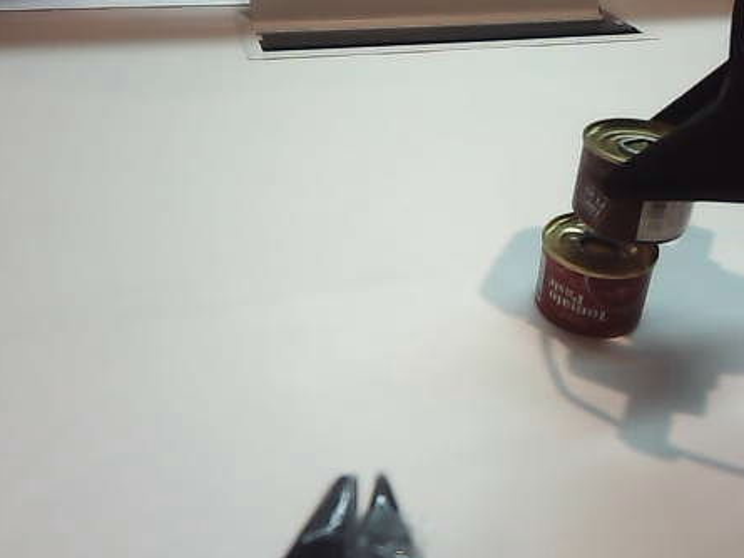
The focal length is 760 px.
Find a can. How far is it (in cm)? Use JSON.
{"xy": [592, 278], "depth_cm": 34.3}
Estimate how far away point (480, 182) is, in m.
0.487
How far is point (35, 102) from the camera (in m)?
0.554
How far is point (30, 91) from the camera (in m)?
0.572
